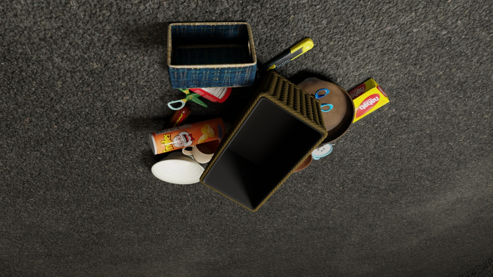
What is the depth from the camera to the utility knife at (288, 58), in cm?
90.5
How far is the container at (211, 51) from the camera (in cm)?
79.0
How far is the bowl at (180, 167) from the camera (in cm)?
117.4
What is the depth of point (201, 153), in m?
1.058
